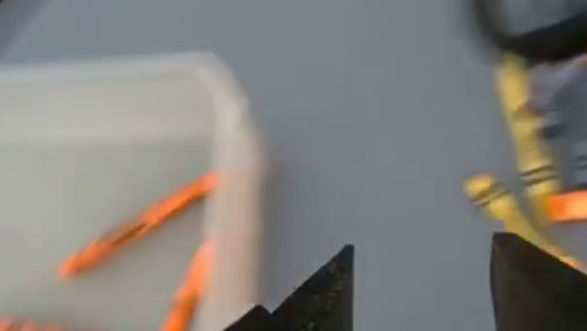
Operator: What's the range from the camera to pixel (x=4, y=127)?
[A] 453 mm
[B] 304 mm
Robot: [B]
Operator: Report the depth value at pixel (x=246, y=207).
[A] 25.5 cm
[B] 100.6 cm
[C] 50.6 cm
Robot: [A]
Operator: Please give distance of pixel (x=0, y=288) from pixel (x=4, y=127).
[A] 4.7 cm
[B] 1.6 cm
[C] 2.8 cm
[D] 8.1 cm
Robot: [D]
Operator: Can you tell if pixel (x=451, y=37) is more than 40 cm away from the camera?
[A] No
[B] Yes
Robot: [A]
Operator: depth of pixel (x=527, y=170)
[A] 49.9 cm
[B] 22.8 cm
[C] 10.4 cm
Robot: [B]
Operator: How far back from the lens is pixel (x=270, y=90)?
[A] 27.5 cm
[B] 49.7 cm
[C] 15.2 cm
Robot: [A]
